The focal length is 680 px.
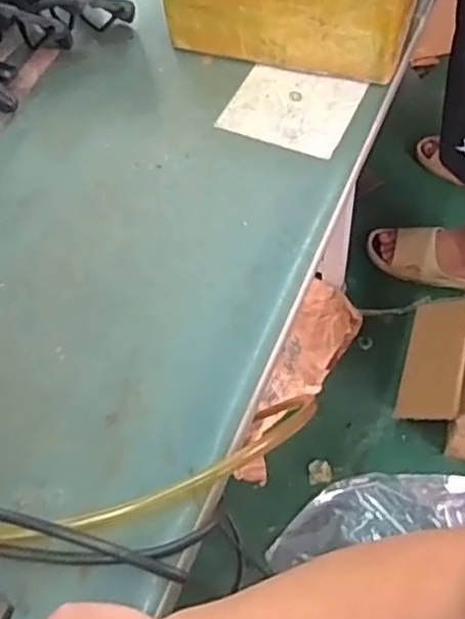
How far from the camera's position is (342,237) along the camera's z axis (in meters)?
1.410

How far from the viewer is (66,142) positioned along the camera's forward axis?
78.4 cm

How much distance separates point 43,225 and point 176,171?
0.155m

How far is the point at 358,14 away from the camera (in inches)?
28.54

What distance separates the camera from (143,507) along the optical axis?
0.567 metres

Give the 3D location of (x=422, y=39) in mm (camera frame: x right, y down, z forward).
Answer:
(578, -820, 1930)

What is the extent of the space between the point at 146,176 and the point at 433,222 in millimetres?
1016

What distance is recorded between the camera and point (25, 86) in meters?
0.838

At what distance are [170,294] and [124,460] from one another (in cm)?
16.1

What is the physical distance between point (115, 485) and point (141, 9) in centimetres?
66.5

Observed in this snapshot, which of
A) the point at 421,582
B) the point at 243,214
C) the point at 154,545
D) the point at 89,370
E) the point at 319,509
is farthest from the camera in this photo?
the point at 319,509

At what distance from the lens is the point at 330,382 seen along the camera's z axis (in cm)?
144.0

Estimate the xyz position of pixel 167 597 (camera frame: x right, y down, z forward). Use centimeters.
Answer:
(-4.6, 20.2, 54.2)

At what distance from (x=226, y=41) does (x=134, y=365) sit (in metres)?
0.442

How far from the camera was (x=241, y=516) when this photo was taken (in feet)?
4.212

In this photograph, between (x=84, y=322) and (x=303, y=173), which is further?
(x=303, y=173)

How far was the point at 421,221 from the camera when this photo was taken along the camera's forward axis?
159.0 centimetres

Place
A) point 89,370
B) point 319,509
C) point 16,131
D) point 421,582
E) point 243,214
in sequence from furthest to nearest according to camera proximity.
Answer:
point 319,509, point 16,131, point 243,214, point 89,370, point 421,582

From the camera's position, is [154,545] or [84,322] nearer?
[154,545]

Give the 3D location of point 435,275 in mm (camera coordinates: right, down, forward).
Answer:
(452, -81, 1503)

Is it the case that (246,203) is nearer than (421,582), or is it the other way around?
(421,582)

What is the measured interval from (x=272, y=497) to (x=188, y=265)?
2.382 feet

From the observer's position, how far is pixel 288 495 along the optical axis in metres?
1.307
